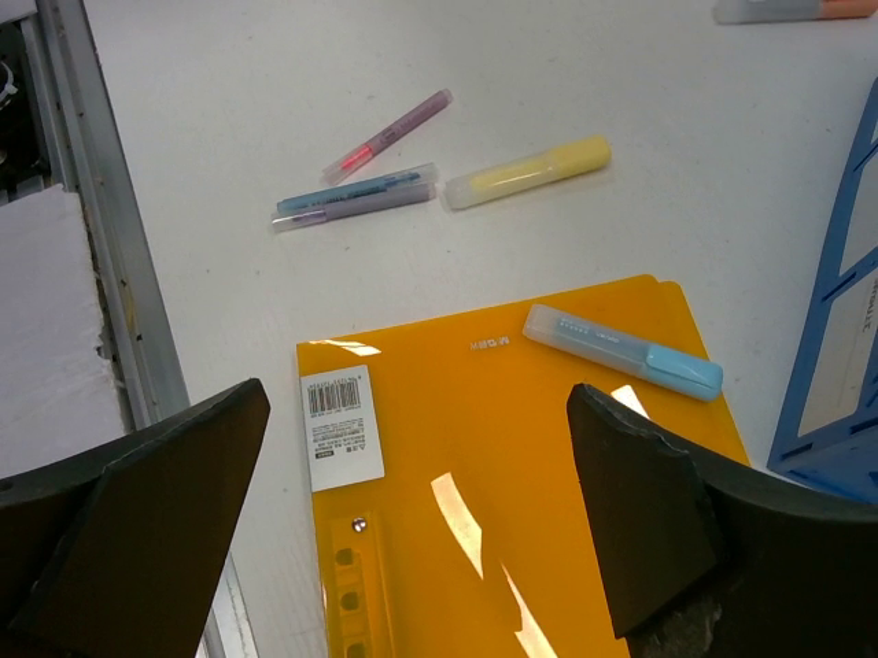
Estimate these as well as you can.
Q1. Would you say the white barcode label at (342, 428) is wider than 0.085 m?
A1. no

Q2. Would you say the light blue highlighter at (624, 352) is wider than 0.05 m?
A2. no

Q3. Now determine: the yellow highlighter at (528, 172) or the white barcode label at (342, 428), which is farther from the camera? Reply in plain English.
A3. Comparing how far the yellow highlighter at (528, 172) and the white barcode label at (342, 428) are from the camera, the farther is the yellow highlighter.

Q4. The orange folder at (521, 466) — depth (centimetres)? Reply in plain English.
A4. The orange folder at (521, 466) sits 30.5 cm from the camera.

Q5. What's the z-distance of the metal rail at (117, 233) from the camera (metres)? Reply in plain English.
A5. In camera coordinates, the metal rail at (117, 233) has a depth of 0.422 m.

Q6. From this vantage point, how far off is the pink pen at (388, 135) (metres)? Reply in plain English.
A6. Along the camera's viewing axis, the pink pen at (388, 135) is 0.413 m out.

